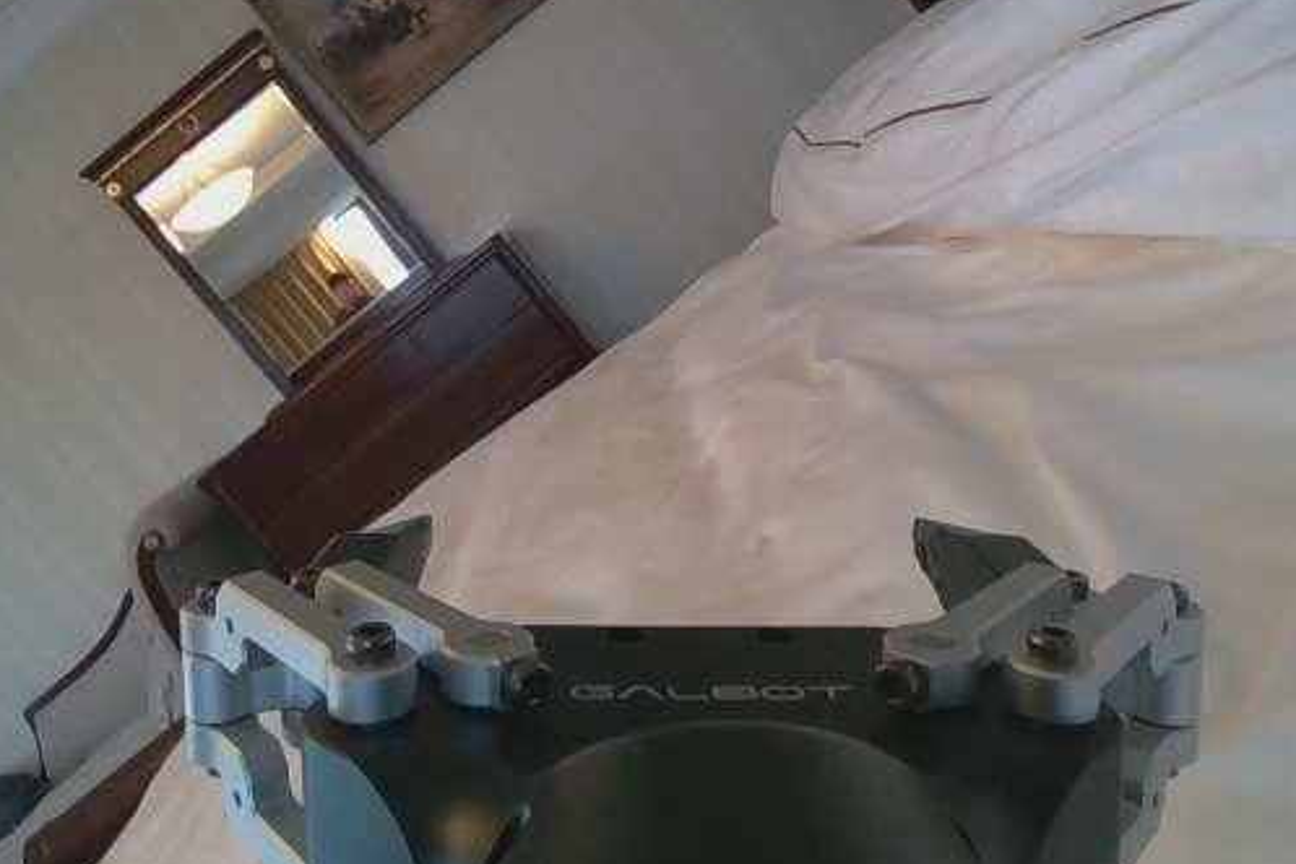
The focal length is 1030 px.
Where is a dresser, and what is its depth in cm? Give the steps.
Position in the image: (477, 342)
Opposite edges: (237, 520), (547, 291)
Size in pixels = sqrt((547 - 237)^2 + (520 - 291)^2) = 385 px
True size: about 114.3 cm
Distance from the camera = focal length * true size / size in pixels = 1030 * 114.3 / 385 = 305.8 cm
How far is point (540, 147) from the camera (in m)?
3.426
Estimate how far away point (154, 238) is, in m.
3.332
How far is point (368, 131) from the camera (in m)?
3.379
